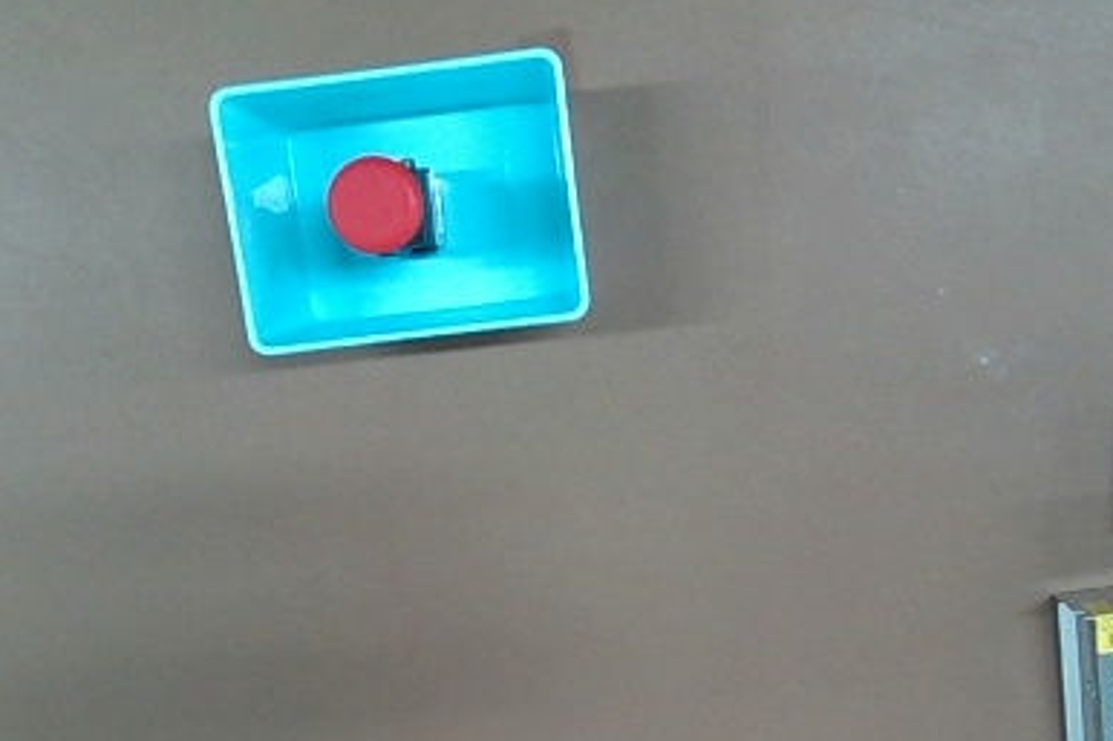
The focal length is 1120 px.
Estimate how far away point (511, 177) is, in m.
0.52
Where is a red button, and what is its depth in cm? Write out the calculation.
Pixel: (376, 197)
Endpoints: (377, 157), (377, 255)
Apparent size = 255 - 157 = 98 px
Actual size ~ 3.8 cm
Depth = focal length * actual size / apparent size = 1120 * 3.8 / 98 = 43.4 cm
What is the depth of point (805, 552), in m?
0.55
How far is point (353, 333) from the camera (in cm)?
48.5
